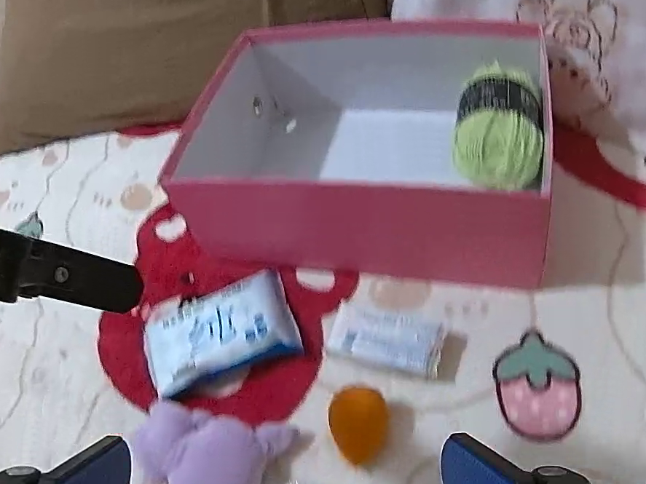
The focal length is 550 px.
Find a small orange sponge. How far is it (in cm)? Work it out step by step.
Pixel: (357, 415)
Edges: (358, 386), (358, 464)
Size in the image = 464 - 386 = 78 px
Physical size ≈ 5.1 cm
Depth = focal length · physical size / size in the image = 550 · 5.1 / 78 = 36.0 cm
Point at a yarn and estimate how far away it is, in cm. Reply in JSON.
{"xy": [498, 143], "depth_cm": 37.6}
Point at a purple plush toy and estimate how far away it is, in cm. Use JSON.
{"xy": [211, 461], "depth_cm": 34.4}
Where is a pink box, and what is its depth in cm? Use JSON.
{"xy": [312, 152], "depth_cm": 51.6}
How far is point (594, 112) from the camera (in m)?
0.400
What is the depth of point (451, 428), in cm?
34.4
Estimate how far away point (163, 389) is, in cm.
40.7
